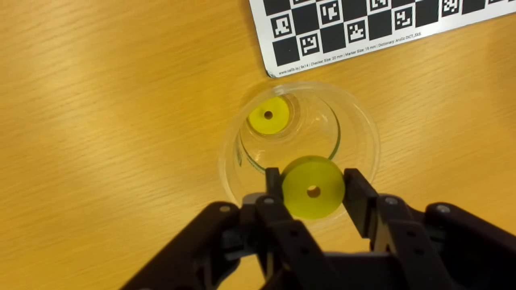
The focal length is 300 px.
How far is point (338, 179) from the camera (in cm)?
16.4
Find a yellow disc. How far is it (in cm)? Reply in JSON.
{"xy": [318, 203], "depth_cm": 16.6}
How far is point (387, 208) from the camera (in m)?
0.120
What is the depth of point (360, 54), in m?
0.258
